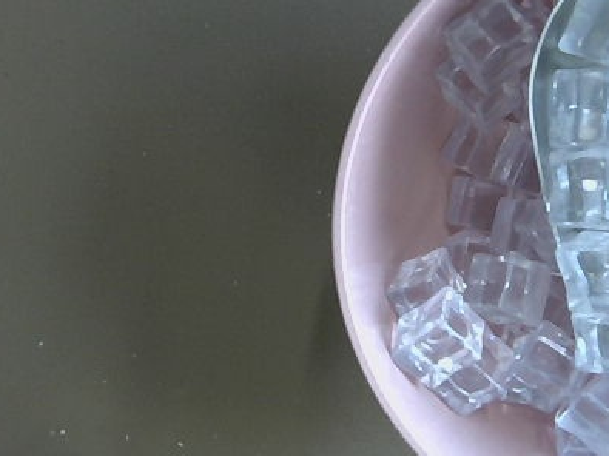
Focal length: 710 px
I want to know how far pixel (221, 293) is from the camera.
12.3 in

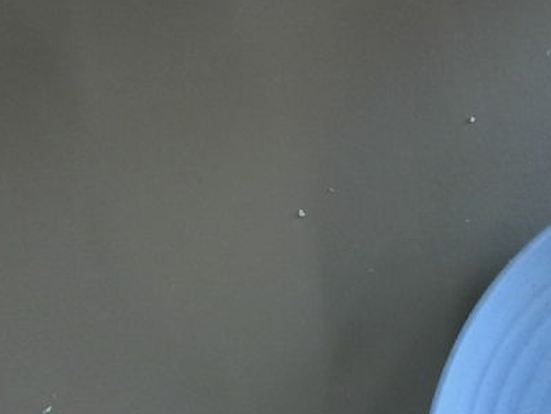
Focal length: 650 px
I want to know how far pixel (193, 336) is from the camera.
9.1 in

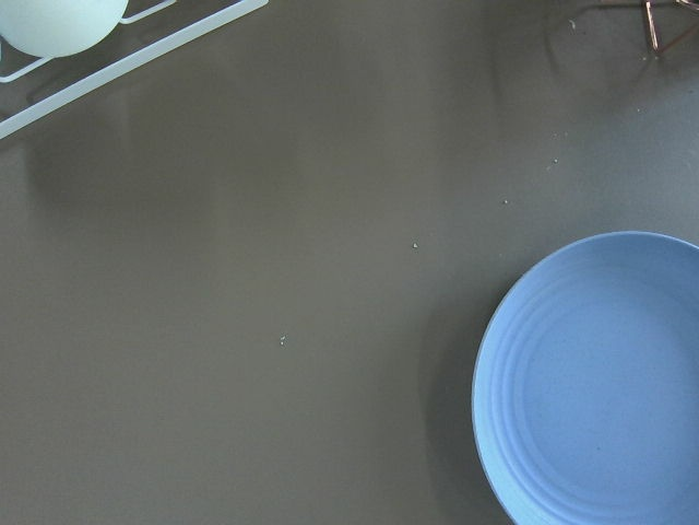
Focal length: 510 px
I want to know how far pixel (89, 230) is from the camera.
13.2 in

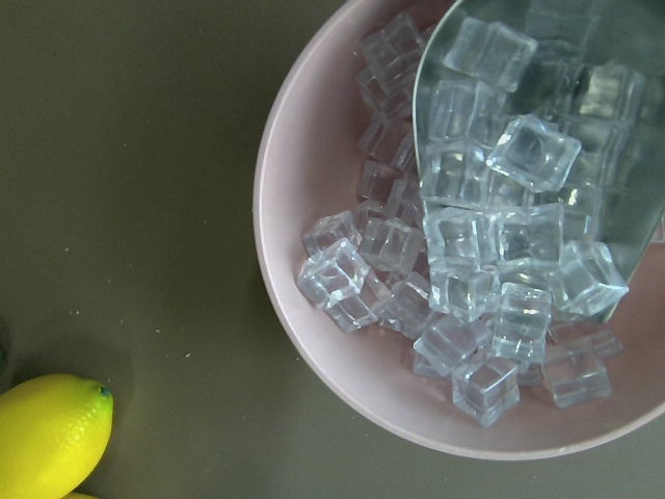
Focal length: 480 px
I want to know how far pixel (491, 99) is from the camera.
7.5 in

